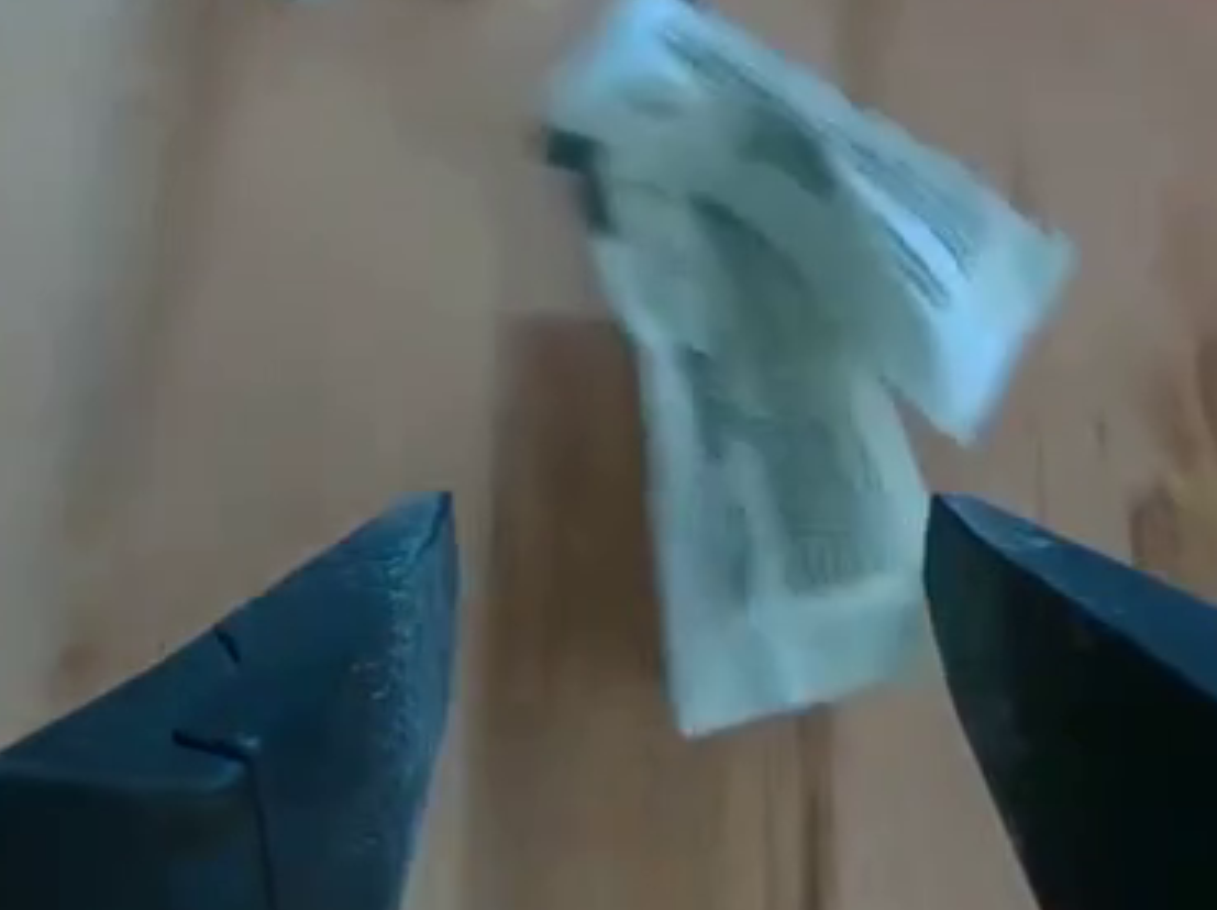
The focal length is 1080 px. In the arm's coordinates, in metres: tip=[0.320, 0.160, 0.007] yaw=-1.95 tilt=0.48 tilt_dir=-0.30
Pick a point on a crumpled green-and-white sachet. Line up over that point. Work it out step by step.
Crumpled green-and-white sachet: pixel (803, 384)
Where the gripper would land: (701, 528)
Offset right in the picture ≈ 0.011 m
Offset up in the picture ≈ 0.016 m
Picture right, in the arm's axes = (cos(yaw), sin(yaw)) = (cos(-1.95), sin(-1.95)) = (-0.370, -0.929)
Picture up, in the arm's axes = (-sin(yaw), cos(yaw)) = (0.929, -0.370)
Move = offset right × picture right + offset up × picture up = 0.011 × (-0.370, -0.929) + 0.016 × (0.929, -0.370) = (0.011, -0.016) m
Goal = tip + move = (0.320, 0.160) + (0.011, -0.016) = (0.331, 0.144) m
Length of the move = √(0.011² + (-0.016)²) = 0.019 m
Lined up before moving (within 0.02 m)? 0.019 < 0.02, so yes
